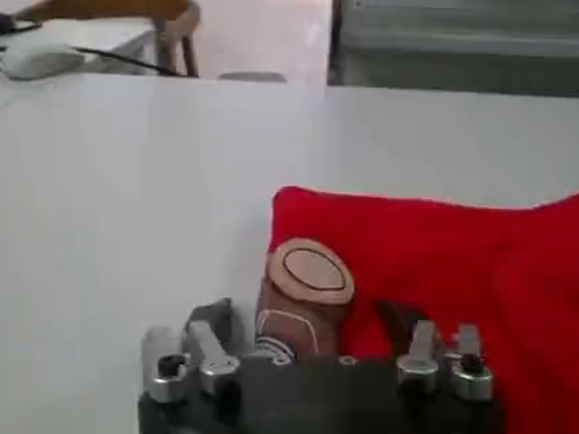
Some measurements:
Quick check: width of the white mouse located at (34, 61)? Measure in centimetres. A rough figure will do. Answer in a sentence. Width-wise, the white mouse located at (34, 61) comes in at 4 centimetres.
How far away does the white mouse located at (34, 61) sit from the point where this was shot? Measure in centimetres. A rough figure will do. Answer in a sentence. The camera is separated from the white mouse located at (34, 61) by 58 centimetres.
